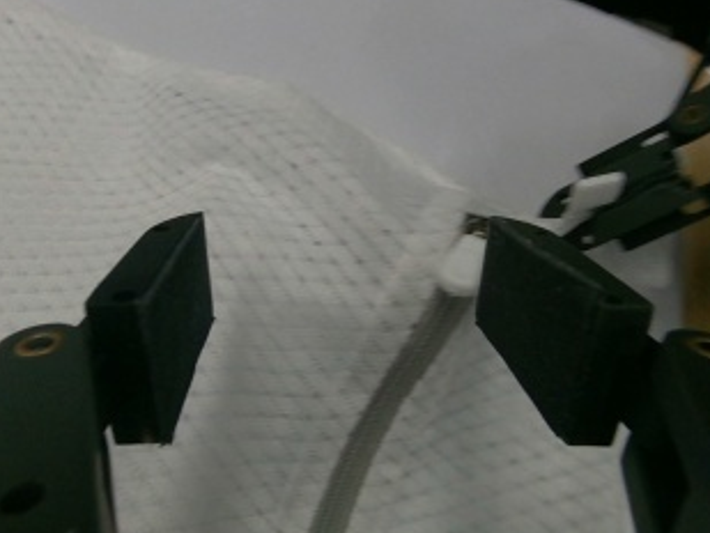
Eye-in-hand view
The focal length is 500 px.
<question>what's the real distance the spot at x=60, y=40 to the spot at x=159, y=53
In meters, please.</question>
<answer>about 0.041 m</answer>
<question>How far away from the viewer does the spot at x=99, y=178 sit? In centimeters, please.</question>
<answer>about 18.0 cm</answer>
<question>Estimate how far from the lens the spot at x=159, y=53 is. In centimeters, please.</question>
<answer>about 20.7 cm</answer>
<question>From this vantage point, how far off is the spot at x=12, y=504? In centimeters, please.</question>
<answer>about 4.6 cm</answer>
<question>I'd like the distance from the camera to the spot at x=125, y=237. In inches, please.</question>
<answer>about 6.7 in</answer>
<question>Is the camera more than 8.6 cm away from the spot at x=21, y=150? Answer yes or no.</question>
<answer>yes</answer>
